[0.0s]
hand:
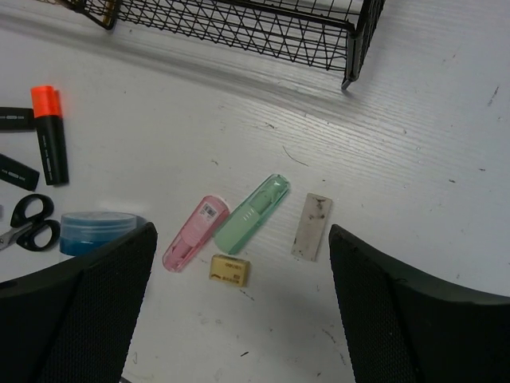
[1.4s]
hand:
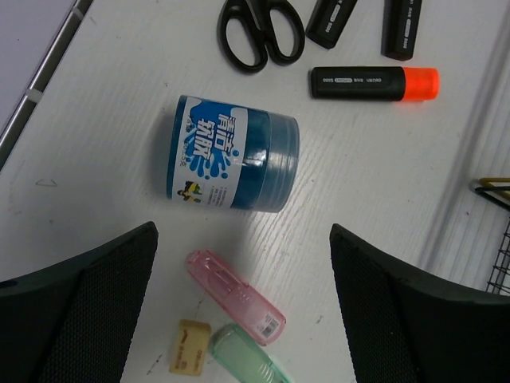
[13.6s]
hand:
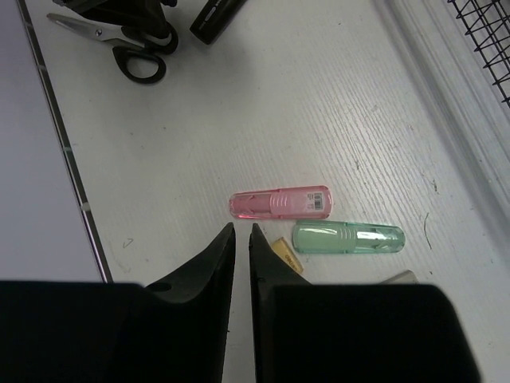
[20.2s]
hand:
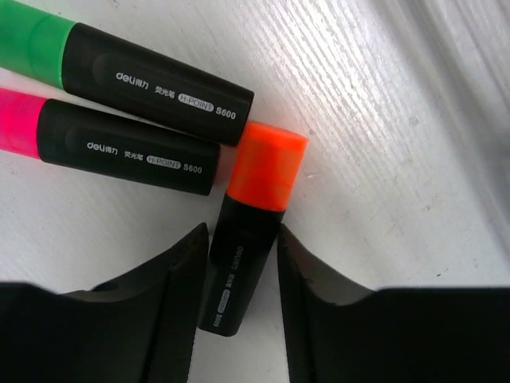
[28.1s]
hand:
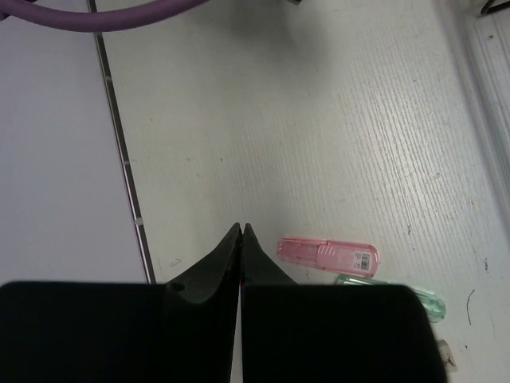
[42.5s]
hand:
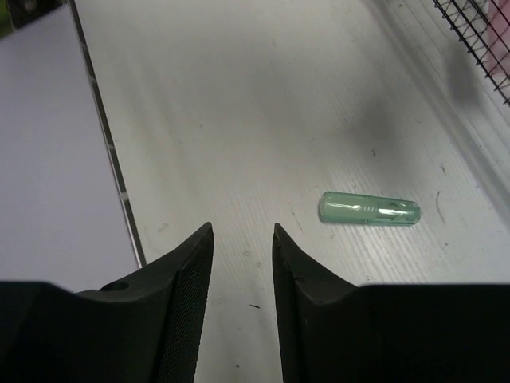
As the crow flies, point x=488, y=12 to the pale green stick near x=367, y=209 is 228 mm.
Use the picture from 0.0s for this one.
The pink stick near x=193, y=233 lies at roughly 286 mm from the camera.
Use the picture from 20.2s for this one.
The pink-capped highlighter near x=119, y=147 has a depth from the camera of 127 mm.
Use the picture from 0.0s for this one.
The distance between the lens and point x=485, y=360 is 53 mm.
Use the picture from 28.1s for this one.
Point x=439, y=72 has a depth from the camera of 250 mm.
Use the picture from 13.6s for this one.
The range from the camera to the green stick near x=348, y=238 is 241 mm.
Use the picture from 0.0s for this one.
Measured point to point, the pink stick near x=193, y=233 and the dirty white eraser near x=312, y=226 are 107 mm apart.
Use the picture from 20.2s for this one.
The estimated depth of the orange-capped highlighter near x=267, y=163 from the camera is 122 mm.
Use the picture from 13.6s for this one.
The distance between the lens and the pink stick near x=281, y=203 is 254 mm.
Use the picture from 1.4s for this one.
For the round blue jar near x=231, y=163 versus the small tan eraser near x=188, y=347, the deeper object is the small tan eraser.
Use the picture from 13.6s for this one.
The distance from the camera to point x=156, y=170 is 293 mm.
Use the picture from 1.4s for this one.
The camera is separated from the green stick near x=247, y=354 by 221 mm.
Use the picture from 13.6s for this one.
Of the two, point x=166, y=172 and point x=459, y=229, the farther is point x=166, y=172.
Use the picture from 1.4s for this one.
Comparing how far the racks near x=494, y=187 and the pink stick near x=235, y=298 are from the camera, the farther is the racks.
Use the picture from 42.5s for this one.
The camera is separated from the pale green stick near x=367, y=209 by 272 mm.
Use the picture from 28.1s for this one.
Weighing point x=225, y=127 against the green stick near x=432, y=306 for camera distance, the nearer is the green stick near x=432, y=306.
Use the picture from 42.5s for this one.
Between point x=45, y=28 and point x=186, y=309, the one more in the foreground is point x=186, y=309.
